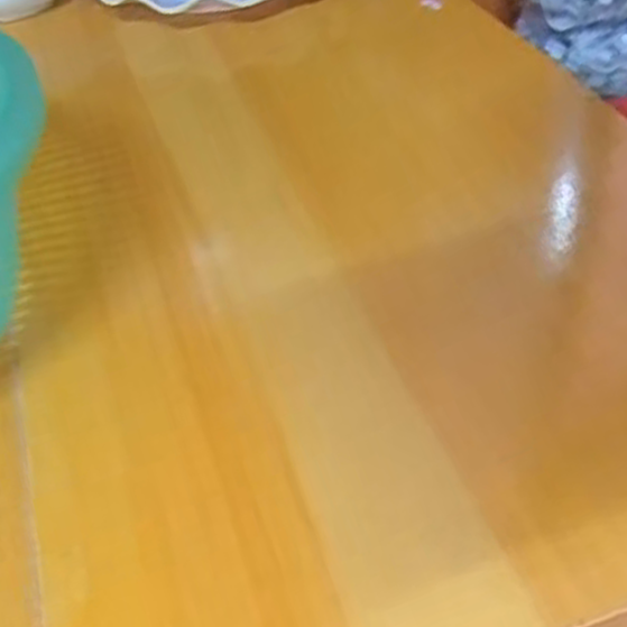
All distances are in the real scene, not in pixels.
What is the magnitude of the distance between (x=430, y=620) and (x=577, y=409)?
9.6 centimetres

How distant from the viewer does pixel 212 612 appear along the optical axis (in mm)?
260

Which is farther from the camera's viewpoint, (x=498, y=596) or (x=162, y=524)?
(x=162, y=524)

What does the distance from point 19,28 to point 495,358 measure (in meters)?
0.433

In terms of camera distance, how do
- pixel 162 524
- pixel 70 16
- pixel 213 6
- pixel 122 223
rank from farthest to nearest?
pixel 70 16 → pixel 213 6 → pixel 122 223 → pixel 162 524

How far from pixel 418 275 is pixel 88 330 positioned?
13.1 cm

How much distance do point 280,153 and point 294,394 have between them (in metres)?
0.226

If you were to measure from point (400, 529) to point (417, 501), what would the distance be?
0.012 m

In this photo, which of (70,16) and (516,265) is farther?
(70,16)

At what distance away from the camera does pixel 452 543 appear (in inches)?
10.60

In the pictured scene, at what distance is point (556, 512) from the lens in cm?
27.8

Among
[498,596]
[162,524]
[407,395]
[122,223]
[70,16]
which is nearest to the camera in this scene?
[498,596]

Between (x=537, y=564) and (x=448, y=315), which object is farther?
(x=448, y=315)

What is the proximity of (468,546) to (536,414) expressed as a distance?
0.061 metres

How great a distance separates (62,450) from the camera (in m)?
0.301

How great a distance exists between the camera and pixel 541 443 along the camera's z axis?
11.81 inches

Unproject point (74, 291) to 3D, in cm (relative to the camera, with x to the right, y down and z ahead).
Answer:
(-9.8, -0.9, 36.6)

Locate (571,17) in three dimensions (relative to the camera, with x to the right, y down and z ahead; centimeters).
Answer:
(26.3, -30.2, 89.9)

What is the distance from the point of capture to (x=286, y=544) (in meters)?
0.276

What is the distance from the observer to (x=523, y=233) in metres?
0.374

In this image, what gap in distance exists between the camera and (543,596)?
0.255 meters

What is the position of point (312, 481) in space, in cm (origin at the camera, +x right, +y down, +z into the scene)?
(-0.1, 5.3, 29.3)

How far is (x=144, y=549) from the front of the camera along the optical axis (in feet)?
0.905
